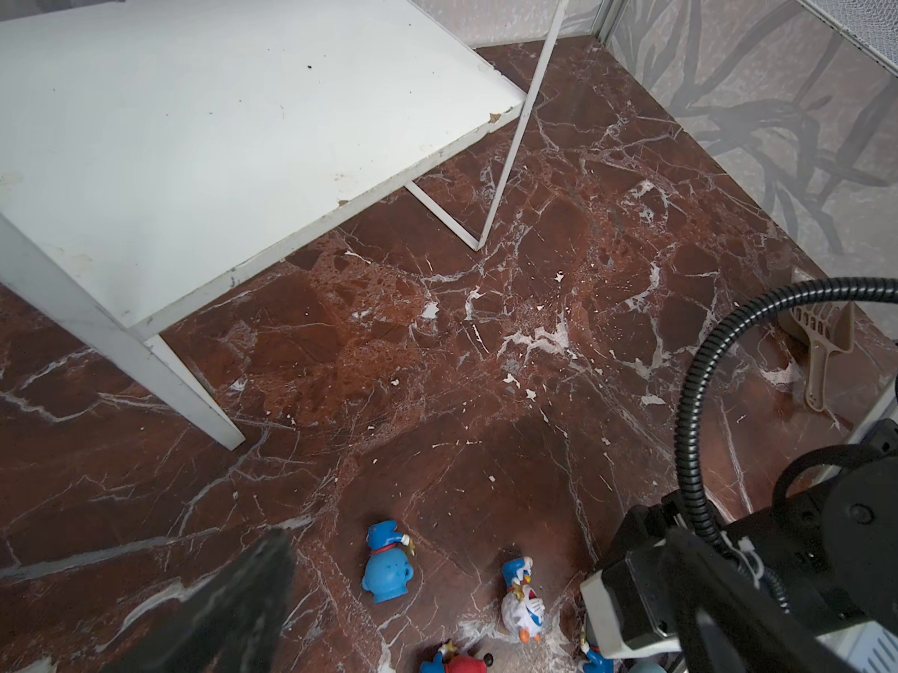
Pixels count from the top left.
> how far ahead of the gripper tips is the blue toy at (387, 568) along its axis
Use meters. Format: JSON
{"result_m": 0.101}
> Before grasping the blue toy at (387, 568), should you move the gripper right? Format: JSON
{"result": false}
